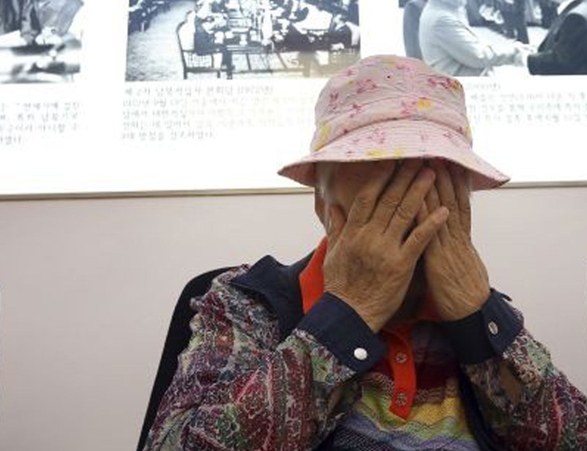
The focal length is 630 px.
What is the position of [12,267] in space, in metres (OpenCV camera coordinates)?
(-0.59, 0.09, 1.34)

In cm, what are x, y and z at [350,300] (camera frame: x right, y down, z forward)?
(6, 8, 71)

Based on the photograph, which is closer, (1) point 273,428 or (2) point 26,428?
(1) point 273,428

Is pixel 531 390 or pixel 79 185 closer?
pixel 531 390

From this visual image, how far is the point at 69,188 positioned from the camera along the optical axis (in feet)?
4.44

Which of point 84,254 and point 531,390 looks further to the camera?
point 84,254

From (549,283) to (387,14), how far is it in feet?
2.34

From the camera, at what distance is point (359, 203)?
730 mm

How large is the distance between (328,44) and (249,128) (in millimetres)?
272

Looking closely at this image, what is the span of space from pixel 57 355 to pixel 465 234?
927 mm

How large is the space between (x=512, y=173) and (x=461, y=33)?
351 millimetres

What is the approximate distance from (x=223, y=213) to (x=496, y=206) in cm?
61

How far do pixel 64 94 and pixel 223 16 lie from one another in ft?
1.30

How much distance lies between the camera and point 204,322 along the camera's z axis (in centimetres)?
77

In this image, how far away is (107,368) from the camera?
1311mm

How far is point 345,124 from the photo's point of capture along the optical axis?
754 millimetres

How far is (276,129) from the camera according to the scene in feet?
4.61

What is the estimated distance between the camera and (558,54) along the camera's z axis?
1472mm

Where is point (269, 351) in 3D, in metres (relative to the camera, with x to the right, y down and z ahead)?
(-0.03, 0.15, 0.73)

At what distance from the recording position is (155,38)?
144 centimetres

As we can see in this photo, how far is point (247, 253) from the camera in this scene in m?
1.36
